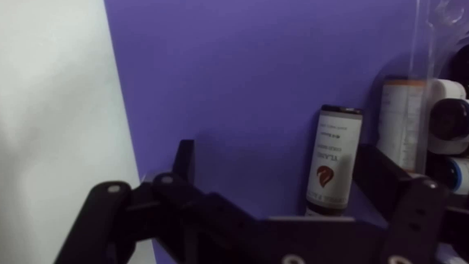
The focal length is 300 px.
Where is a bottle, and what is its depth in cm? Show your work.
Position in the image: (453, 122)
Edge pixels: (453, 140), (456, 98)
Apparent size = √((456 − 453)² + (140 − 98)²) = 42 px
Real size ≈ 2.3 cm
Distance from the camera = focal length × real size / apparent size = 300 × 2.3 / 42 = 16.4 cm
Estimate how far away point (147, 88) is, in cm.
17.4
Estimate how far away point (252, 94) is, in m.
0.185
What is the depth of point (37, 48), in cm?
16.2
